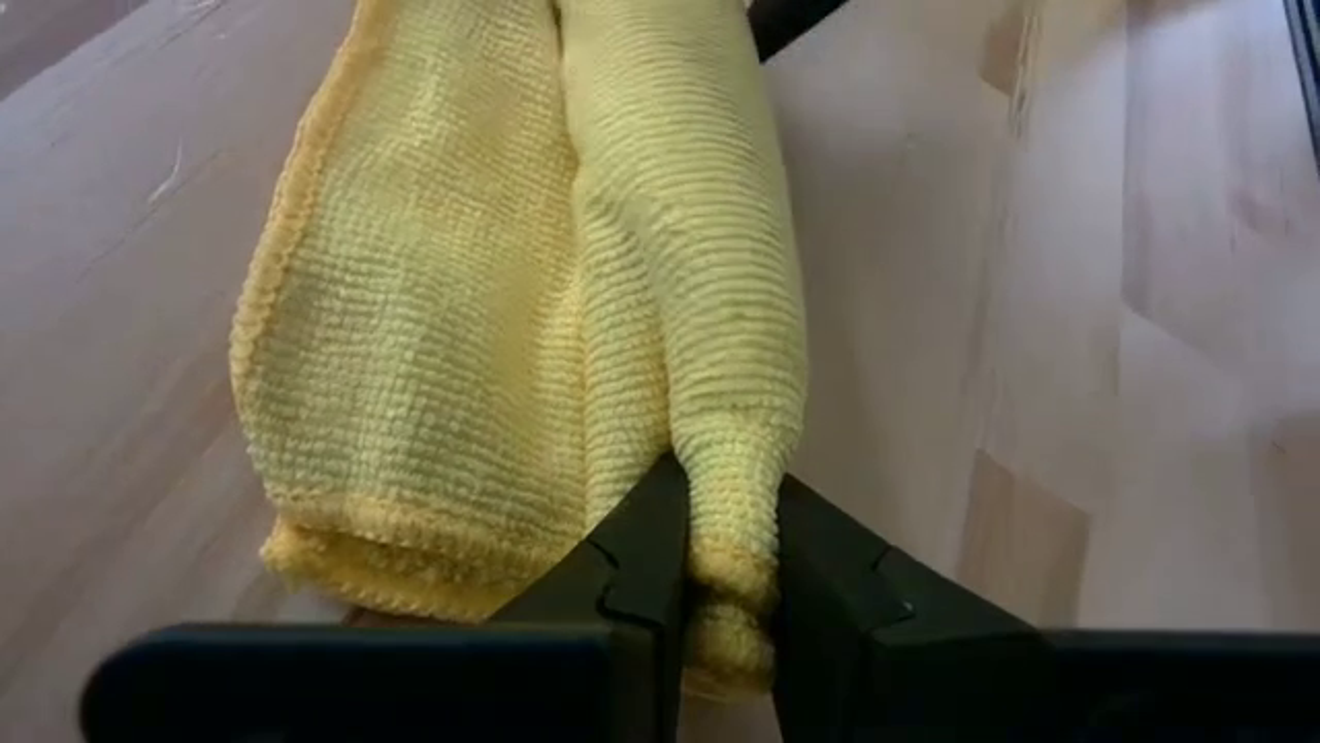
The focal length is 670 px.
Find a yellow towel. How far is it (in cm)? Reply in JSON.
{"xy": [520, 320], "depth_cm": 11.5}
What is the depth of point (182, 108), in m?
0.128
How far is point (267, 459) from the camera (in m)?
0.097
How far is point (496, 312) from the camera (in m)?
0.113
